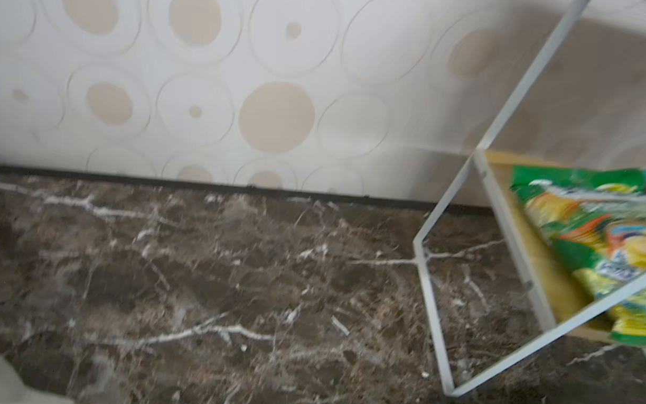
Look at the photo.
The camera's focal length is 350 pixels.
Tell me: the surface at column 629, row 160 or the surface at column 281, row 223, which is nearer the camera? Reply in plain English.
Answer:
The surface at column 281, row 223 is the nearer one.
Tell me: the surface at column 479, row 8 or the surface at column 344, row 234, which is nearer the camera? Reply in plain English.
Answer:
The surface at column 479, row 8 is the nearer one.
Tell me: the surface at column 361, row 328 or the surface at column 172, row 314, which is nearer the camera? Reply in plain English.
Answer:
The surface at column 172, row 314 is the nearer one.
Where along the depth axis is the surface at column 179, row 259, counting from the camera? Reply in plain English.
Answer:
Approximately 16.5 inches.
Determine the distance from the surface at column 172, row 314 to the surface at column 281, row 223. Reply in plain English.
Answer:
Close to 7.7 inches.
